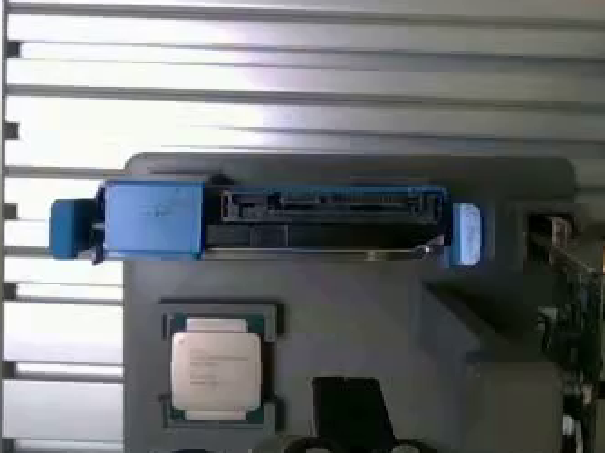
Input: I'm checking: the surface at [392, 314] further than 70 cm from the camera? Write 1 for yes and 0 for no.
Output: 0
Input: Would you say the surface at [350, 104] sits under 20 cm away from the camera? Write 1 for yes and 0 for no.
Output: 0
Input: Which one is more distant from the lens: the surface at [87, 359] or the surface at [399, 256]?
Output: The surface at [87, 359] is the farther one.
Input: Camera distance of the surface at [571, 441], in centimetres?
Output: About 27.9 cm from the camera.
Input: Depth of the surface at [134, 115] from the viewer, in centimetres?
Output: It's roughly 34.9 cm from the lens.
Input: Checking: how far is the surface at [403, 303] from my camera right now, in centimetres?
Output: Its depth is about 34.7 cm.
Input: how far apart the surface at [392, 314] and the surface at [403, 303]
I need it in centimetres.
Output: I'd say 0.7 cm.
